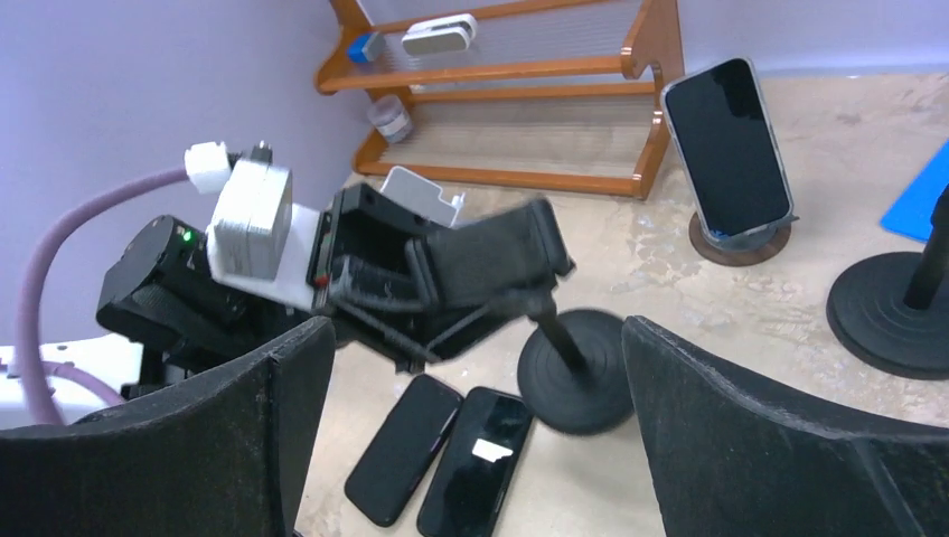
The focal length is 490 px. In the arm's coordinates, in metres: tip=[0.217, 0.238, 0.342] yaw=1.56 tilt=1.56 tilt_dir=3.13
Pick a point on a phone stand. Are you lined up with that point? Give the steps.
Phone stand: at (888, 301)
Going straight down, the gripper lands at: (650, 527)
Gap right in the picture ≈ 0.222 m
Gap up in the picture ≈ 0.144 m
Picture right, in the arm's axes = (cos(yaw), sin(yaw)) = (cos(1.56), sin(1.56)) = (0.011, 1.000)
Picture up, in the arm's axes = (-sin(yaw), cos(yaw)) = (-1.000, 0.011)
Move = gap right × picture right + gap up × picture up = 0.222 × (0.011, 1.000) + 0.144 × (-1.000, 0.011) = (-0.142, 0.224) m
Target = tip + move = (0.217, 0.238) + (-0.142, 0.224) = (0.075, 0.462) m
Length of the move = √((-0.142)² + 0.224²) = 0.265 m
Lined up (within 0.02 m)? 0.265 ≥ 0.02, so no
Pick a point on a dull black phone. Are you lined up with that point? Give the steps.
Dull black phone: at (713, 103)
Going straight down, the gripper lands at: (650, 527)
Gap right in the picture ≈ 0.136 m
Gap up in the picture ≈ 0.283 m
Picture right, in the arm's axes = (cos(yaw), sin(yaw)) = (cos(1.56), sin(1.56)) = (0.011, 1.000)
Picture up, in the arm's axes = (-sin(yaw), cos(yaw)) = (-1.000, 0.011)
Move = gap right × picture right + gap up × picture up = 0.136 × (0.011, 1.000) + 0.283 × (-1.000, 0.011) = (-0.282, 0.139) m
Target = tip + move = (0.217, 0.238) + (-0.282, 0.139) = (-0.065, 0.377) m
Length of the move = √((-0.282)² + 0.139²) = 0.314 m
Lined up (within 0.02 m)? 0.314 ≥ 0.02, so no
